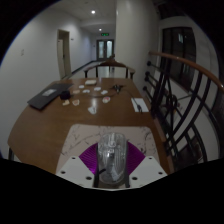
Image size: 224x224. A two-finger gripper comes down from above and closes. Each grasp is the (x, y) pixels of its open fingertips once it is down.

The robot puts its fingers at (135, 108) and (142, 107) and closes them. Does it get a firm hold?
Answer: Yes

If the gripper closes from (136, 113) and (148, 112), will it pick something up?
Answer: No

